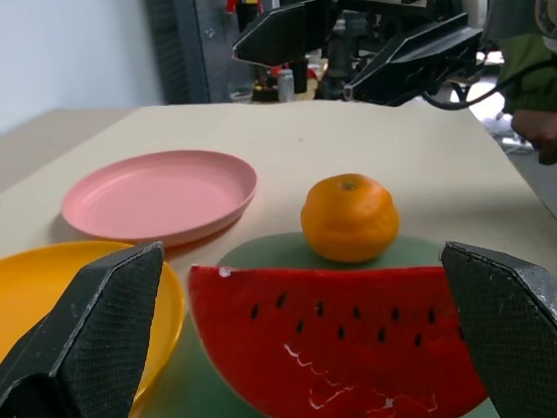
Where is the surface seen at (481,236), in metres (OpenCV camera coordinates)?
(0.173, 0.023, 0.340)

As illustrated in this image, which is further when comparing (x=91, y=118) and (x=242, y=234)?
(x=91, y=118)

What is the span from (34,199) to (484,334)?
516 mm

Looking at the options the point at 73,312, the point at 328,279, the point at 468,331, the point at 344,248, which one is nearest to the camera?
the point at 73,312

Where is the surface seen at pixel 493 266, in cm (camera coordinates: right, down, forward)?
(4.3, 1.2, 8.0)

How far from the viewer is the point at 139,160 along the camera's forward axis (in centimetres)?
48.4

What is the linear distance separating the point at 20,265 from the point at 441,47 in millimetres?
330

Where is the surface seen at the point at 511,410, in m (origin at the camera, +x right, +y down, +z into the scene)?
(0.043, 0.037, 0.073)

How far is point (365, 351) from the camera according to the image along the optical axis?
0.556 ft

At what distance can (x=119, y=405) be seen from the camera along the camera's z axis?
0.070 m

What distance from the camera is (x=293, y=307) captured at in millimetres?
172

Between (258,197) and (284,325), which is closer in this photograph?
(284,325)

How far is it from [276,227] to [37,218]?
0.893 ft

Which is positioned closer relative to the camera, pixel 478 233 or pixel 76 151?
pixel 478 233

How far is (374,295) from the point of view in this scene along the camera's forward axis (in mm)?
169

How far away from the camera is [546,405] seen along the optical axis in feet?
0.209

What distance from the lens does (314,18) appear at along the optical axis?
217mm

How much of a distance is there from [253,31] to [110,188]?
31.6 cm

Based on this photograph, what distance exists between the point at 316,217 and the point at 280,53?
0.120 meters

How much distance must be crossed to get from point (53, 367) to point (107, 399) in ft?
0.051

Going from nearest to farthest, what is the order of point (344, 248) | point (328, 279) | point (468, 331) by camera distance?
point (468, 331) < point (328, 279) < point (344, 248)

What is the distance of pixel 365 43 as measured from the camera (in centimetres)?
22.3

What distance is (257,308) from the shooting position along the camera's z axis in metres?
0.174
